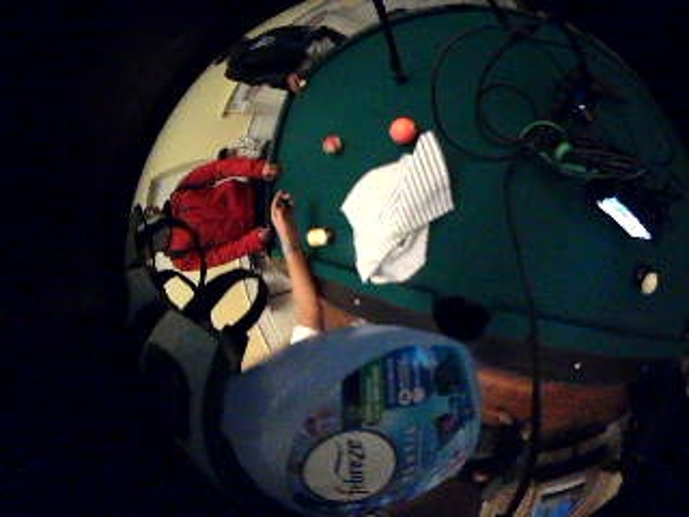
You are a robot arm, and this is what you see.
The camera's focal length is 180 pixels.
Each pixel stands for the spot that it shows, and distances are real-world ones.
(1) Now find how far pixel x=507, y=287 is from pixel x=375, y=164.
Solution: 40.1 cm
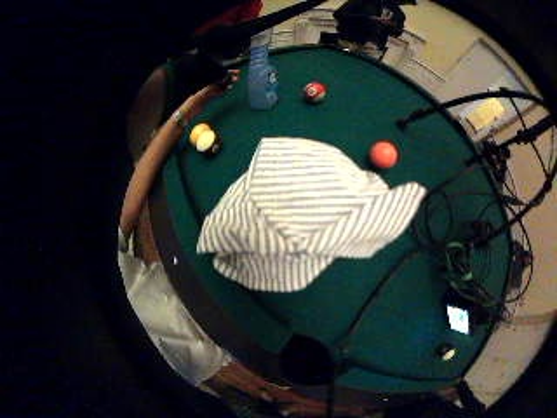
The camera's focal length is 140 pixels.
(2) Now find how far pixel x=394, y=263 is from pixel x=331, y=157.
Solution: 21.9 cm
